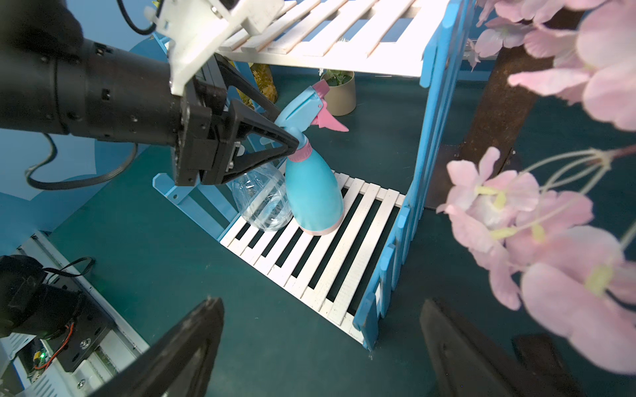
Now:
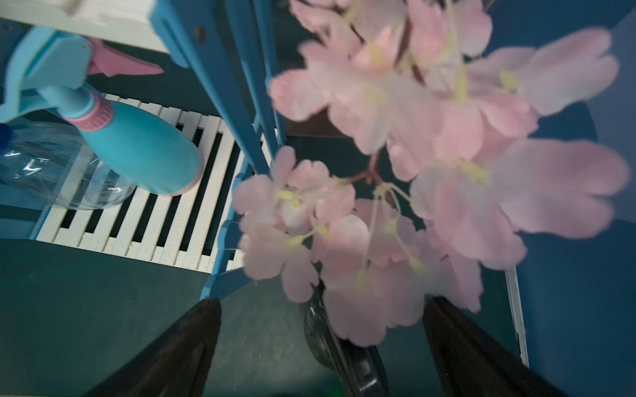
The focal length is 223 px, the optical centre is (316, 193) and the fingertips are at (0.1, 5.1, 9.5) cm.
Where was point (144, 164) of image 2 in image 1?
[310, 198]
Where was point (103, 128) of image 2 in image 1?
[302, 162]
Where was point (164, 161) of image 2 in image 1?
[322, 201]
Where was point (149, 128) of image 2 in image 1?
[324, 171]
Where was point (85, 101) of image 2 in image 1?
[303, 141]
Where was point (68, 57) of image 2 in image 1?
[309, 111]
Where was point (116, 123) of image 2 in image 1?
[308, 161]
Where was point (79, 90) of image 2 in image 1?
[302, 133]
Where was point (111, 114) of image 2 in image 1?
[307, 155]
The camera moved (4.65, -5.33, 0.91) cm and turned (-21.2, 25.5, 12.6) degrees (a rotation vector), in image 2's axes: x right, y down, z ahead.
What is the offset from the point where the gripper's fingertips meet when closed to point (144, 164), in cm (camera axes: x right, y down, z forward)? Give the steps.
In image 1: (310, 198)
Lens distortion: small
Corrected for the turn = (310, 198) rotated by (21.2, -25.5, -12.6) degrees = (189, 121)
Disparity in x = 189 - 144 = 45 px
Pixels from centre = 189 - 316 = -127 px
Depth = (focal length * move right - pixels from centre * move ahead) / disparity = (223 * 4.65 - (-127) * 0.91) / 45 = (1036.95 - (-115.57)) / 45 = 1152.52 / 45 = 25.6 cm
Right of the camera ~ -19.8 cm
Down from the camera ~ -3.1 cm
Offset = (right, down, depth) - fingertips = (-19.8, -3.1, 25.6) - (0.1, 5.1, 9.5) = (-19.9, -8.2, 16.1) cm
Between the fingers? no
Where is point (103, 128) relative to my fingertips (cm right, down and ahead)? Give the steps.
In image 1: (302, 162)
Lens distortion: small
Corrected for the turn = (302, 162) rotated by (21.2, -25.5, -12.6) degrees = (161, 73)
Disparity in x = 161 - 103 = 58 px
Pixels from centre = 161 - 316 = -155 px
Depth = (focal length * move right - pixels from centre * move ahead) / disparity = (223 * 4.65 - (-155) * 0.91) / 58 = (1036.95 - (-141.05)) / 58 = 1178 / 58 = 20.3 cm
Right of the camera ~ -19.4 cm
Down from the camera ~ -5.5 cm
Offset = (right, down, depth) - fingertips = (-19.4, -5.5, 20.3) - (0.1, 5.1, 9.5) = (-19.5, -10.6, 10.8) cm
Between the fingers? no
